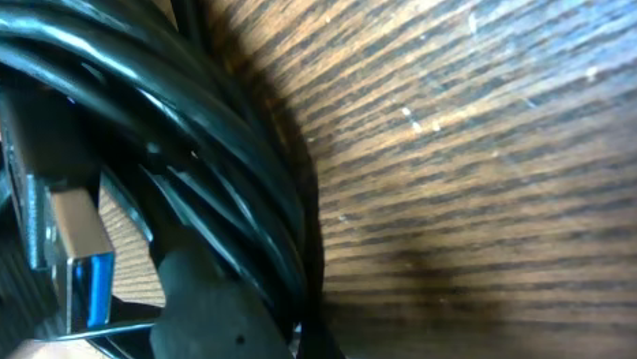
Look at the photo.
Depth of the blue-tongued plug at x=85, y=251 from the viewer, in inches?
The depth is 2.7 in.
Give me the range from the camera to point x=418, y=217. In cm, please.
The camera is 6.5 cm from point x=418, y=217.
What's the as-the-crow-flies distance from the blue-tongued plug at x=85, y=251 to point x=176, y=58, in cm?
Close to 3.4 cm.
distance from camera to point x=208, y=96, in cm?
About 6.7 cm from the camera.
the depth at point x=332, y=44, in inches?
Maybe 2.4 in.
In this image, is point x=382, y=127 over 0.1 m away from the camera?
No
